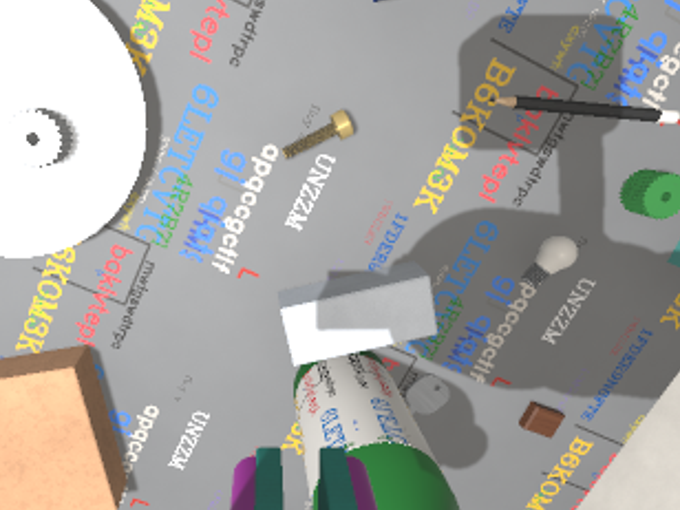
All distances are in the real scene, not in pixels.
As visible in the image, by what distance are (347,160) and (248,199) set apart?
62 mm

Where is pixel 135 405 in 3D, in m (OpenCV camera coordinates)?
(-0.135, 0.099, 0.332)

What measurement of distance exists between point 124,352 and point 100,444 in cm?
5.8

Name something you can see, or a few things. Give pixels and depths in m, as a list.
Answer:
- bulb (550, 259): 0.334 m
- bolt (321, 135): 0.296 m
- key (427, 394): 0.362 m
- gear (27, 140): 0.257 m
- bottle (400, 482): 0.226 m
- block (358, 312): 0.306 m

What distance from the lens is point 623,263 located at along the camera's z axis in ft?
1.187

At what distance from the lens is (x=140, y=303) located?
1.030 feet

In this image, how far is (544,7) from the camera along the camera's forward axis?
0.309 m

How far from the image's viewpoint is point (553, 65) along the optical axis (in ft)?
1.045

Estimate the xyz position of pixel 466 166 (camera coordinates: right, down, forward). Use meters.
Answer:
(0.073, -0.052, 0.326)

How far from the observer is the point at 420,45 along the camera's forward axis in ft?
0.992

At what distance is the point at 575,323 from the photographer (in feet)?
1.209

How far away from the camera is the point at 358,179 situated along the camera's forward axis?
0.317 m

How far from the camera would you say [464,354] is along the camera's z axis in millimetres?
362
